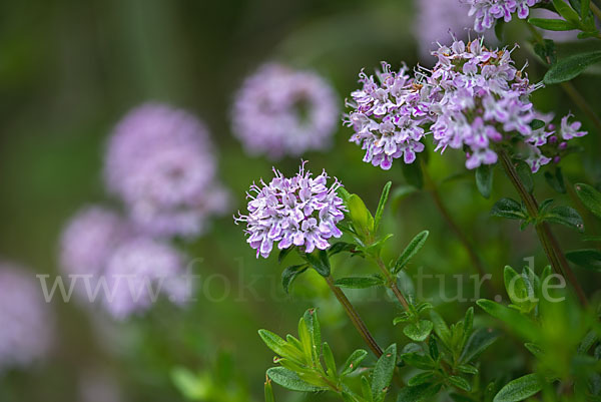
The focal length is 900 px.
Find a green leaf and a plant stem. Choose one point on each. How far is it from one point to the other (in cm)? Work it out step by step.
Green leaf: pixel (510, 318), depth ≈ 11.4 cm
Plant stem: pixel (542, 228), depth ≈ 13.4 cm
Offset in the image plane ≈ 1.4 cm
Depth offset = 13.4 - 11.4 = 2.0 cm
Distance = sqrt(offset in the image plane^2 + depth offset^2) = sqrt(1.4^2 + 2.0^2) = 2.4 cm
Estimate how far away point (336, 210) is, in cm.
13.4
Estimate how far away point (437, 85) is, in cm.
13.1
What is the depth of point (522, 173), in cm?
13.3
